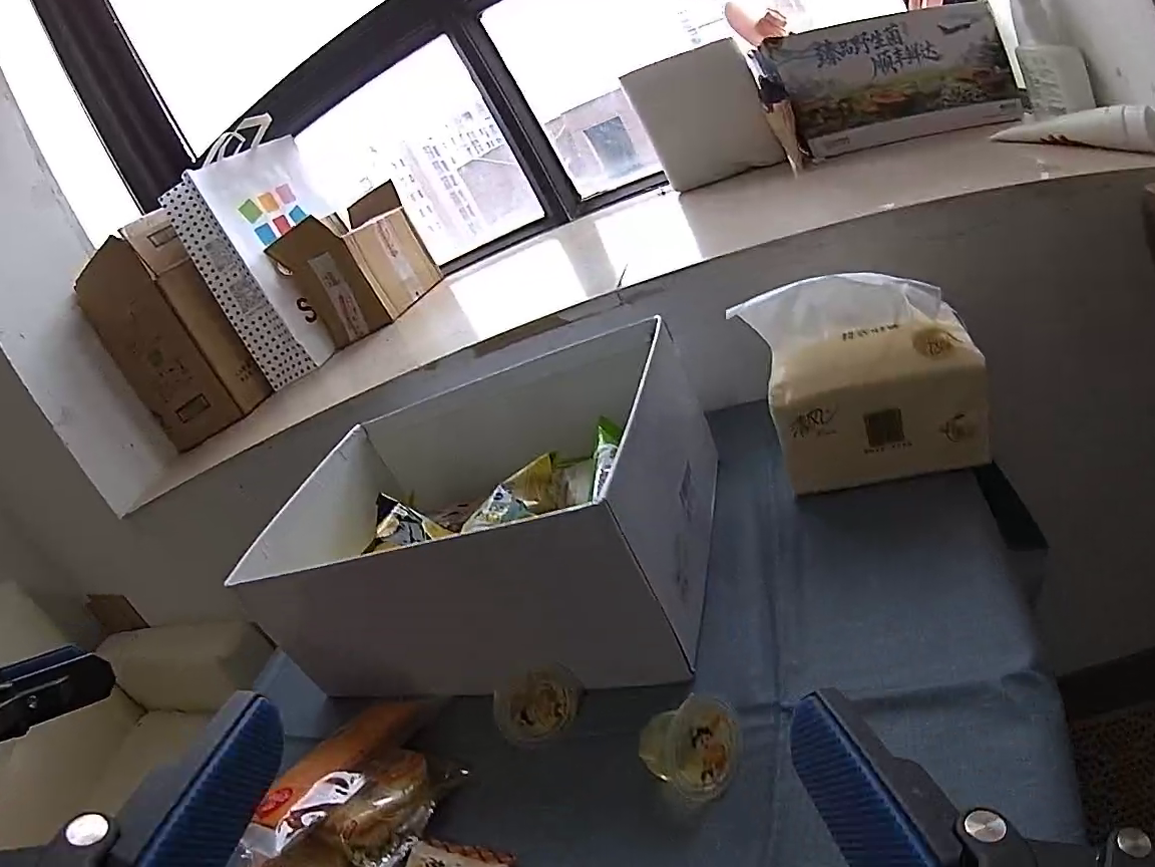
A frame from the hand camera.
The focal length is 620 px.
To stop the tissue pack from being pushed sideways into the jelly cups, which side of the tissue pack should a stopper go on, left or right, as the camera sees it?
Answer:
left
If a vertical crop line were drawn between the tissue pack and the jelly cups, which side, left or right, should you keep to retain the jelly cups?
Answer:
left
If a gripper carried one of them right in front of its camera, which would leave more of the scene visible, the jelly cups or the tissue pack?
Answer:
the jelly cups
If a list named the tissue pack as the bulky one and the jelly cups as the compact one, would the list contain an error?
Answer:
no
